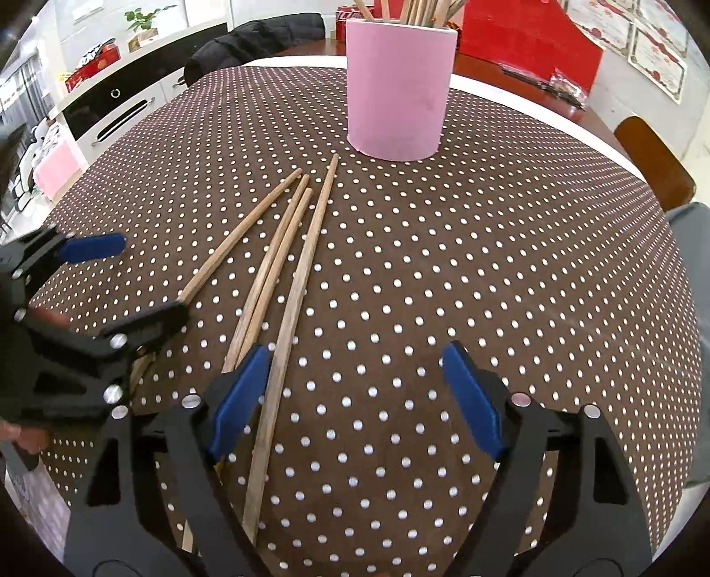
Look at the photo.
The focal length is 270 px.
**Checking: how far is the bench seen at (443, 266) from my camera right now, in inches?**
5.8 in

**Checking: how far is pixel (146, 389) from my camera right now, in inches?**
4.2 in

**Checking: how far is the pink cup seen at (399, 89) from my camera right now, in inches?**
5.9 in

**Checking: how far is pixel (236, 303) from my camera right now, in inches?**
5.3 in

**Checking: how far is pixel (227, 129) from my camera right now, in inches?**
9.5 in

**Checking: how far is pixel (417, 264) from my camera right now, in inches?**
5.8 in

